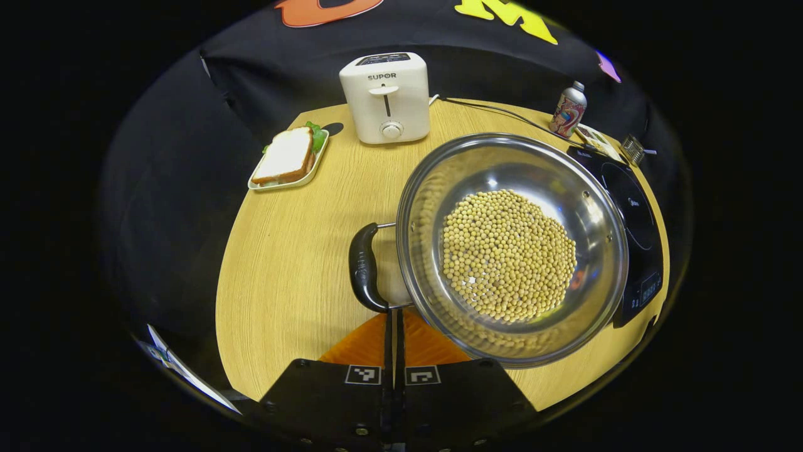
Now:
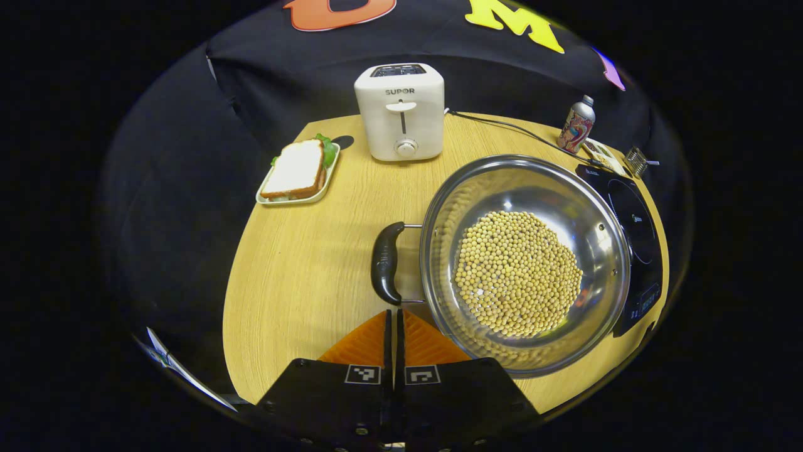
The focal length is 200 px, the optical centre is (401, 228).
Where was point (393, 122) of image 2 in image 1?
[377, 106]
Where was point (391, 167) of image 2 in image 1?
[378, 149]
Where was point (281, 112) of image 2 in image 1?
[273, 104]
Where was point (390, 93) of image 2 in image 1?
[372, 78]
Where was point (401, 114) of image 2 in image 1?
[385, 98]
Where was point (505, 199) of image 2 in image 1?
[489, 178]
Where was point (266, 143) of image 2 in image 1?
[259, 134]
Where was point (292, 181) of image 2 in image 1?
[282, 167]
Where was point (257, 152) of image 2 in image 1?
[251, 144]
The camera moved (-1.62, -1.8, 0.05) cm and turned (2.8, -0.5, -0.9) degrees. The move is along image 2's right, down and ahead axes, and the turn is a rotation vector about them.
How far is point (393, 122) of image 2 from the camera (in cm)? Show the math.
In image 1: (377, 106)
Lens distortion: too large to triangulate
Depth ≈ 23.1 cm
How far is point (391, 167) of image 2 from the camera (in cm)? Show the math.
In image 1: (378, 149)
Lens distortion: too large to triangulate
Depth ≈ 30.4 cm
